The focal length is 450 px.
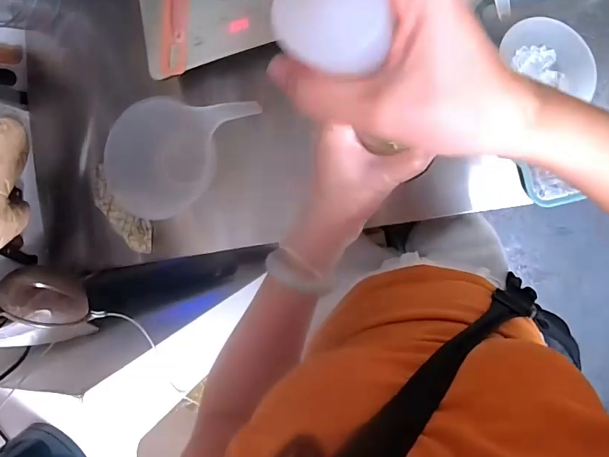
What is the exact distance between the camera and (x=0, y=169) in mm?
454

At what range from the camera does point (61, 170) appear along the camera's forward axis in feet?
2.48

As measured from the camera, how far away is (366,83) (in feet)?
0.50

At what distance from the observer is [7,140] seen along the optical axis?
1.521 feet

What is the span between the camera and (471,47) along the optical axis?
0.490 feet

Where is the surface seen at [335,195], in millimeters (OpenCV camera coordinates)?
(24, -26, 349)

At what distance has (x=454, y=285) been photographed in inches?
16.50

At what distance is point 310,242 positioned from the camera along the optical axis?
0.36 metres

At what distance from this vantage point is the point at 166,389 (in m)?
0.62

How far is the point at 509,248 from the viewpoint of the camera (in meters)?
1.29

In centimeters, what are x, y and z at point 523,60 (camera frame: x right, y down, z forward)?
(27.5, -21.2, 49.1)
